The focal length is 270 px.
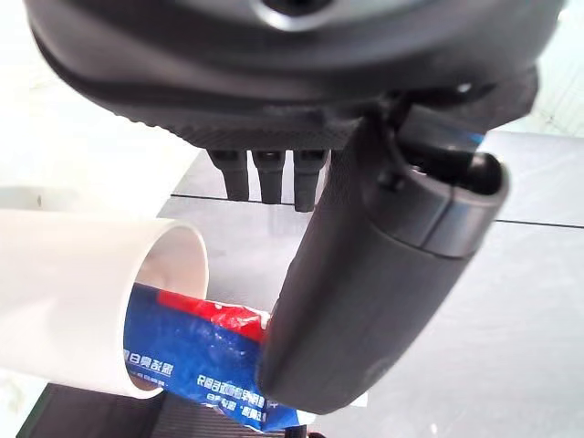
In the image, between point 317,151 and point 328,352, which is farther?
point 317,151

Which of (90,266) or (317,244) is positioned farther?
(90,266)

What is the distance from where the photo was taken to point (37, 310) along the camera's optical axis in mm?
93

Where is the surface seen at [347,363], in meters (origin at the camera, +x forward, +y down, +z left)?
(0.066, 0.033, -0.013)

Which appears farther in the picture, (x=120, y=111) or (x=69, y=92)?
(x=69, y=92)

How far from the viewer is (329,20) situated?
1.48 inches

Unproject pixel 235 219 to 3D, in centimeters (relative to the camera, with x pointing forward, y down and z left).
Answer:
(69.1, -2.3, 14.4)

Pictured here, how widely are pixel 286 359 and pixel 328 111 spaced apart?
61mm

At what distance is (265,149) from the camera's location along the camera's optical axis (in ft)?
0.29

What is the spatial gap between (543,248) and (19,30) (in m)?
0.90

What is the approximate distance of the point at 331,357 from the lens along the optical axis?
6.6 centimetres

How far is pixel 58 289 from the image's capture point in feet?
0.30

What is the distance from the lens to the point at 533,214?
582 mm

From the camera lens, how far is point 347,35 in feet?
0.13

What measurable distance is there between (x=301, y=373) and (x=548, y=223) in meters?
0.76

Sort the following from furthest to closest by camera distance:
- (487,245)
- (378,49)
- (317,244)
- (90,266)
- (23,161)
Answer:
1. (487,245)
2. (23,161)
3. (90,266)
4. (317,244)
5. (378,49)

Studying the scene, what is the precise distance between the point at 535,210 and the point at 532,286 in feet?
0.72

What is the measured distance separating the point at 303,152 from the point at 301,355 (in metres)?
0.09

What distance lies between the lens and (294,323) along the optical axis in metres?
0.07

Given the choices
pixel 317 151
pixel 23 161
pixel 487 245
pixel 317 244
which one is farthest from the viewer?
pixel 487 245

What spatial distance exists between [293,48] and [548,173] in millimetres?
694

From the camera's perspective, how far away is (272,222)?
687 mm

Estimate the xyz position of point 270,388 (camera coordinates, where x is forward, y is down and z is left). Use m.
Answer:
(0.080, 0.047, 0.007)
